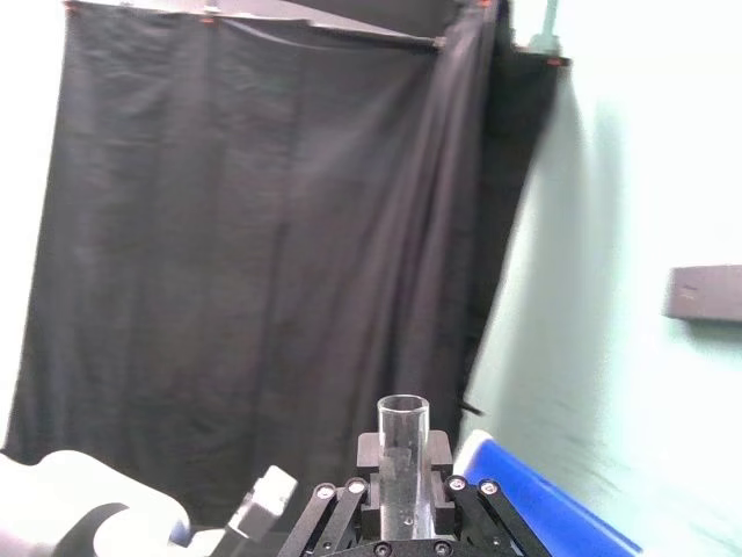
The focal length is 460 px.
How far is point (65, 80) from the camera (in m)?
1.28
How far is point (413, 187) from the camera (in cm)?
115.0
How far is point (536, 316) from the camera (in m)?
1.22
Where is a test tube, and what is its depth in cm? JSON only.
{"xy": [402, 421], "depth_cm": 14.9}
